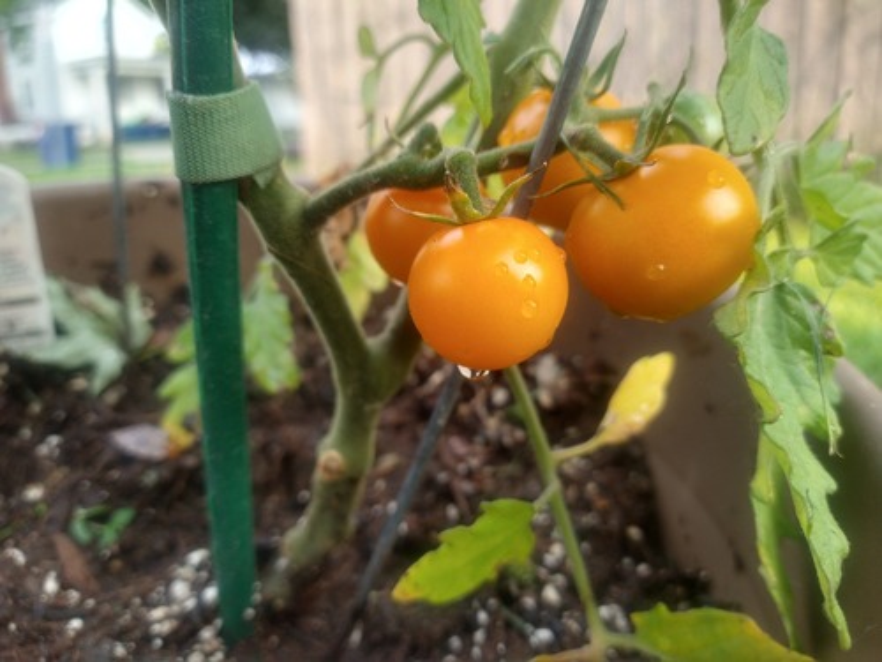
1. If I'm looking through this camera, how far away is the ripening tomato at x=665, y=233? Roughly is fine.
~22 cm
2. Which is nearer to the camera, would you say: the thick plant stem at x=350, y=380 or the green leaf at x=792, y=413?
the green leaf
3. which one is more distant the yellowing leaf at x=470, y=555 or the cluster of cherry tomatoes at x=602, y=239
the yellowing leaf
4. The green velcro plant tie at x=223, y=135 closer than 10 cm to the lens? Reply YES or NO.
NO
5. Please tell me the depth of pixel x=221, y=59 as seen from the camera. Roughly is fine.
~25 cm
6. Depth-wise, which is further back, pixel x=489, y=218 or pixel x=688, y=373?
pixel x=688, y=373
